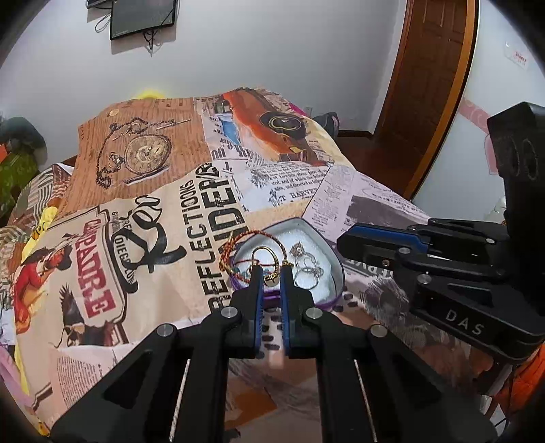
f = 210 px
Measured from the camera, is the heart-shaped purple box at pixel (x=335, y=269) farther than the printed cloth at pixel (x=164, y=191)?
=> no
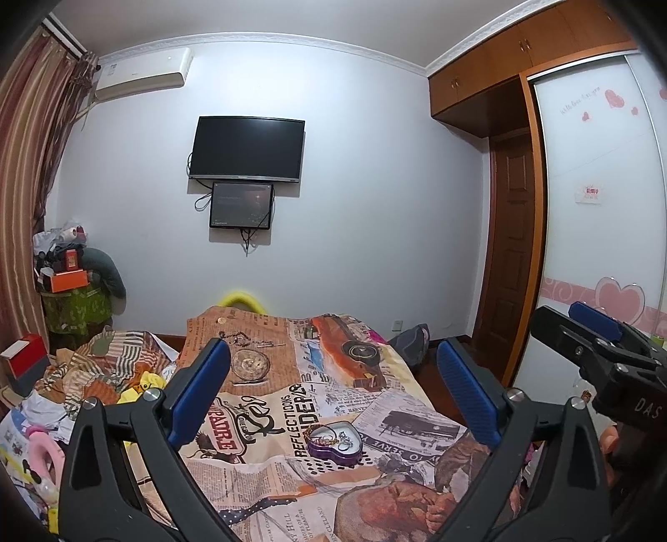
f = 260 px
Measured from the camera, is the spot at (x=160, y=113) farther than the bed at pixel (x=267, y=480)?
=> yes
